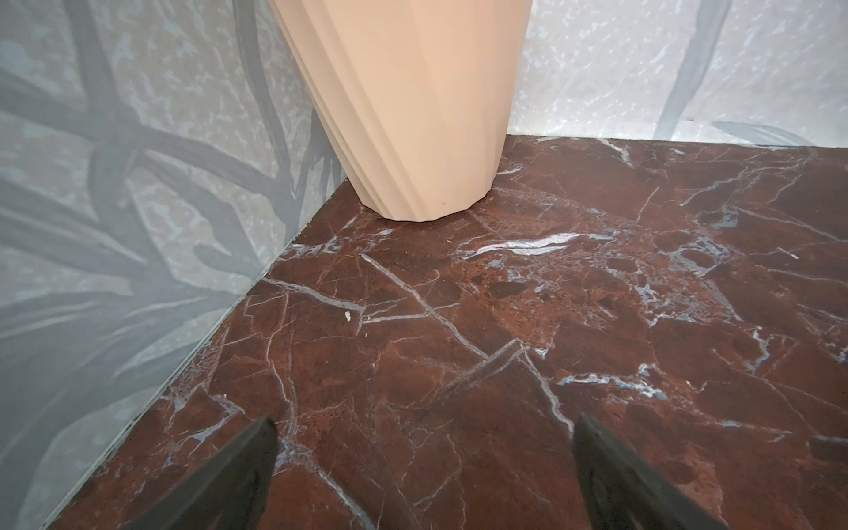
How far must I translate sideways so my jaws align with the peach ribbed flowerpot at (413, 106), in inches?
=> Left 0.2 inches
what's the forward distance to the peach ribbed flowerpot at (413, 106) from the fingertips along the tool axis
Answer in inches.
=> 6.1 inches
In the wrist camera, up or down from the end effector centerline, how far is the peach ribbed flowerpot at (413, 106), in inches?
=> Up 3.4 inches
